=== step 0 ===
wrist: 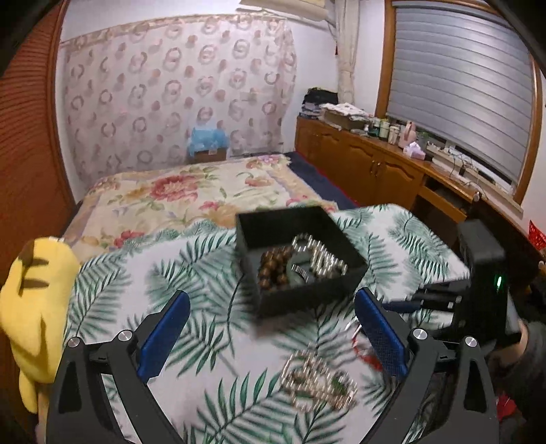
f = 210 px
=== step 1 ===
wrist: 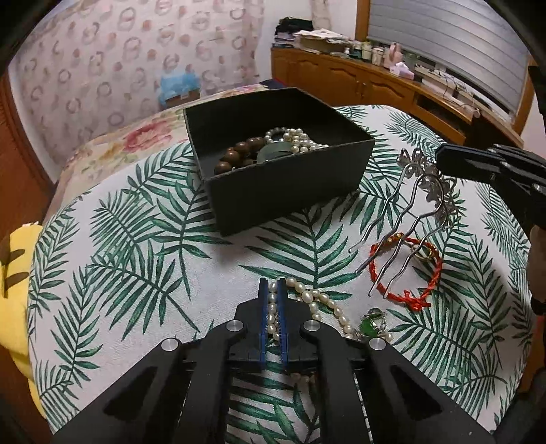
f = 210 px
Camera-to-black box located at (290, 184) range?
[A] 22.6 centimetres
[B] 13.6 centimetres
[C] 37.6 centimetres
B
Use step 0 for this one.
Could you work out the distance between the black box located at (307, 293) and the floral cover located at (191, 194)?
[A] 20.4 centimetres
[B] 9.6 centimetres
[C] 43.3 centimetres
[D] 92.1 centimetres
D
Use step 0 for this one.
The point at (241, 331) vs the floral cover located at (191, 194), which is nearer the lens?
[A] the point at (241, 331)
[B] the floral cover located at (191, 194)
A
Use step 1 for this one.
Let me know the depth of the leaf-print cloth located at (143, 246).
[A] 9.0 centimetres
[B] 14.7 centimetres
B
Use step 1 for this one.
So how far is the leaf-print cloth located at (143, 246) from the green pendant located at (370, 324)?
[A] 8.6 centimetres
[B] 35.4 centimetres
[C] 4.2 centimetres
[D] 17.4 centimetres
D
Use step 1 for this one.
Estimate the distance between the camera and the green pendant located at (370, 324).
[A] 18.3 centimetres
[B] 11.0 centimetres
B
